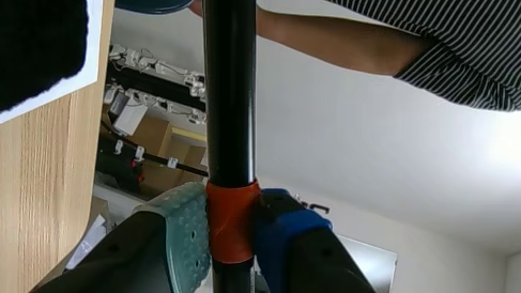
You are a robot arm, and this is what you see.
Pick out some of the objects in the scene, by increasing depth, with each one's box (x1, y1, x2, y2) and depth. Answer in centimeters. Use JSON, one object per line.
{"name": "cardboard box", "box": [35, 197, 113, 289], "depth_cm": 198.8}
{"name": "cardboard box", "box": [128, 117, 172, 157], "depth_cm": 220.7}
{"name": "cardboard box", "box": [140, 137, 205, 196], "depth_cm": 240.1}

